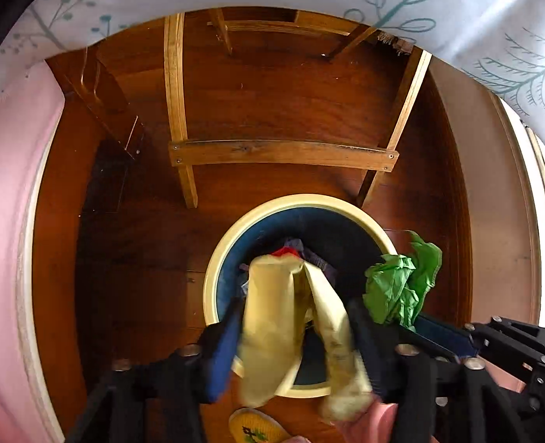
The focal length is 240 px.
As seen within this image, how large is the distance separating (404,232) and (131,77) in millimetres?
920

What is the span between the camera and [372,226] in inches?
10.54

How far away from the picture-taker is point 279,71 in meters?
0.602

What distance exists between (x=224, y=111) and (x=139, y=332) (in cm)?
55.4

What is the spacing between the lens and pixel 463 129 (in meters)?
0.514

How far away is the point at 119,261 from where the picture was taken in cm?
45.2

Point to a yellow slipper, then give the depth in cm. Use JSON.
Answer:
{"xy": [257, 429], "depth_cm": 35.6}

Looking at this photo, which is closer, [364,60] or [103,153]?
[103,153]

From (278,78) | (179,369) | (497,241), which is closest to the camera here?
(179,369)

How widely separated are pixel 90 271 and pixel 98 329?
13.6cm

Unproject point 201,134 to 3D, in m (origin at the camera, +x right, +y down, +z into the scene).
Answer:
(-0.172, -0.210, 0.536)

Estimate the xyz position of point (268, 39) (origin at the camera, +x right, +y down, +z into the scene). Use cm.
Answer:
(-3.0, -60.8, 63.0)

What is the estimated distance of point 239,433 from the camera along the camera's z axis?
1.172 feet

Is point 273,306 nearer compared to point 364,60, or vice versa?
point 273,306

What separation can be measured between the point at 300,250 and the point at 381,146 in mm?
254

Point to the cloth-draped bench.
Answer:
(521,28)

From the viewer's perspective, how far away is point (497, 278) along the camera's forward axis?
1.188ft

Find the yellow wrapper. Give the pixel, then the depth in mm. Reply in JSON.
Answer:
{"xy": [286, 309], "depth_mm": 100}

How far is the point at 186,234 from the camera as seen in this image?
486mm

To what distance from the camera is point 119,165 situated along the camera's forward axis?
1.617 ft
